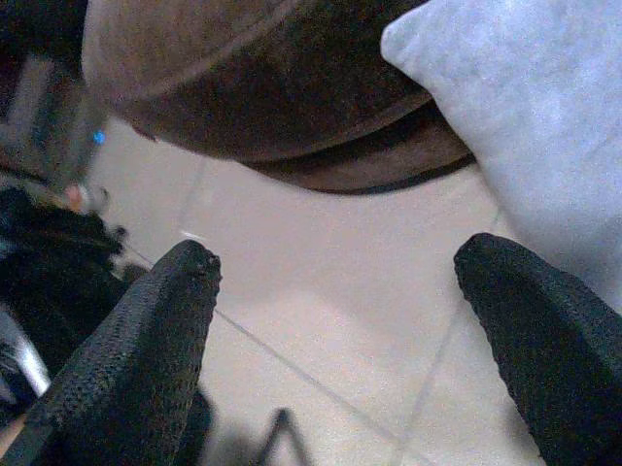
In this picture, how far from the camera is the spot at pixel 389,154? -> I'd say 40.4 centimeters.
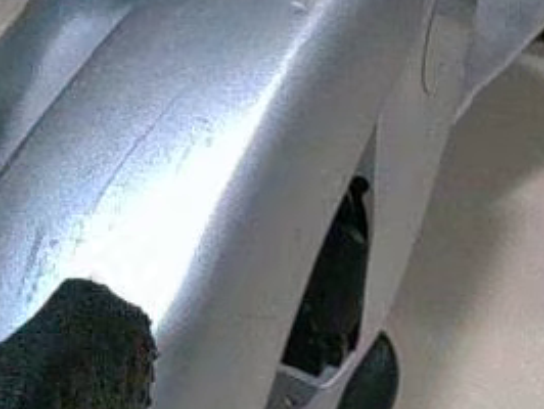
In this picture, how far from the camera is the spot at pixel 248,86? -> I'd say 19.3 centimeters.
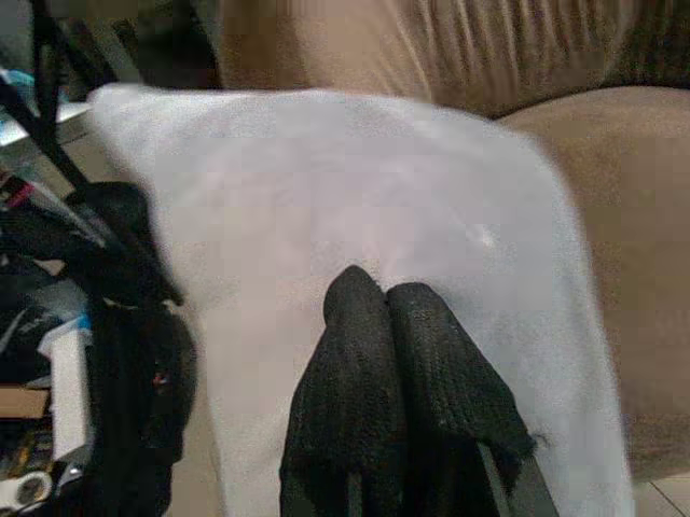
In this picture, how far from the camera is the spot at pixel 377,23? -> I'd say 53.3 centimeters.
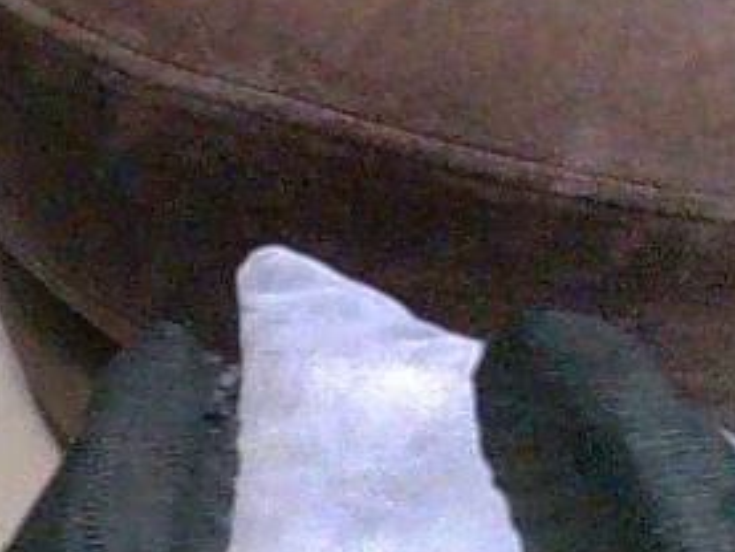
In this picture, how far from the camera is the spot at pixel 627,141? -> I'd say 29.5 centimeters.
